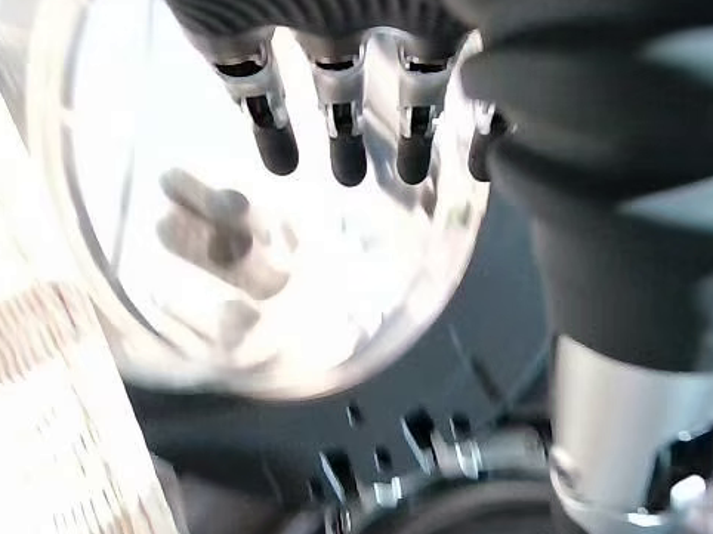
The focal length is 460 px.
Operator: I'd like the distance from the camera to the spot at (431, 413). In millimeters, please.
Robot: The depth is 271 millimeters.
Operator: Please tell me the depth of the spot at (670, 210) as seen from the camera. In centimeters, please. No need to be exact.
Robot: 5 centimeters or so.
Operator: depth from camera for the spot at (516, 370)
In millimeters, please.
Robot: Somewhere near 253 millimeters.
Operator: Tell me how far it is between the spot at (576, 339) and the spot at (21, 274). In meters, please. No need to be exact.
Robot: About 0.23 meters, straight-line.
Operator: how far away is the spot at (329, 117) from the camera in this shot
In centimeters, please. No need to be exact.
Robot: It's roughly 16 centimeters from the lens.
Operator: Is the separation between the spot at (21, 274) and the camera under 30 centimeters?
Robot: Yes
